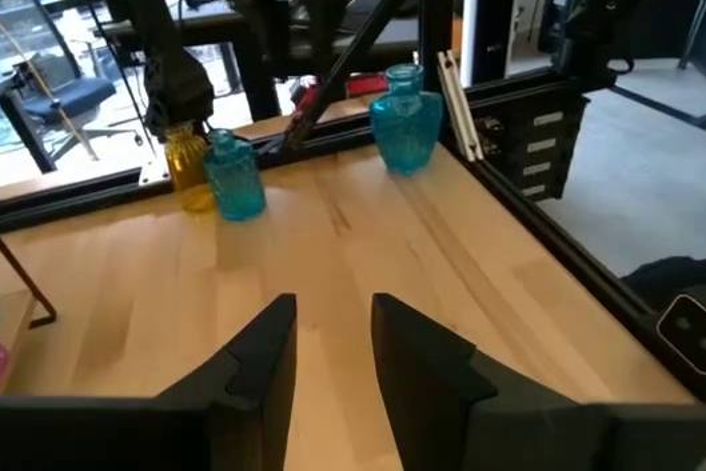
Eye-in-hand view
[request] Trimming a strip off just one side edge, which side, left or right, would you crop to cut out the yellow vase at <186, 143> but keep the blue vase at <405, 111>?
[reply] left
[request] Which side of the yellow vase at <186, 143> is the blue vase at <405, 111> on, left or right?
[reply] right
